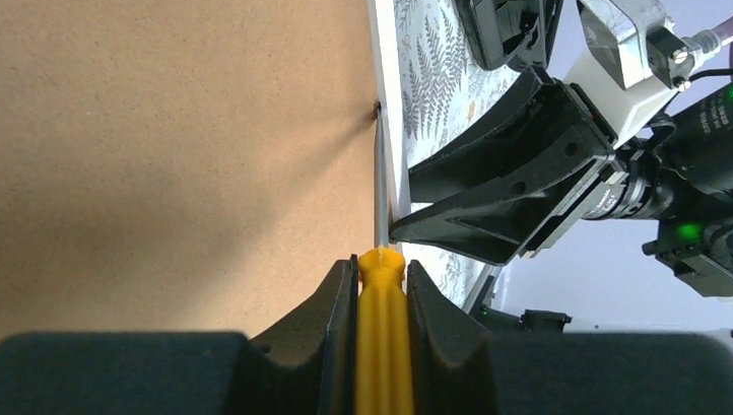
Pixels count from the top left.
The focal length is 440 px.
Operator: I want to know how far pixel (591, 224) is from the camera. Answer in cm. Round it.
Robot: 84 centimetres.
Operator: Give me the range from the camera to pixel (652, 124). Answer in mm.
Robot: 257 millimetres.
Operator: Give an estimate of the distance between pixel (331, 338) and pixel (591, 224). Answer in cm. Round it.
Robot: 89 centimetres.
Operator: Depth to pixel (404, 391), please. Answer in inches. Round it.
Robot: 4 inches.
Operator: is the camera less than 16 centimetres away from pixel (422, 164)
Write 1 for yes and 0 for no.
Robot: 0
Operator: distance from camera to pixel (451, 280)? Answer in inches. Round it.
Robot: 20 inches.
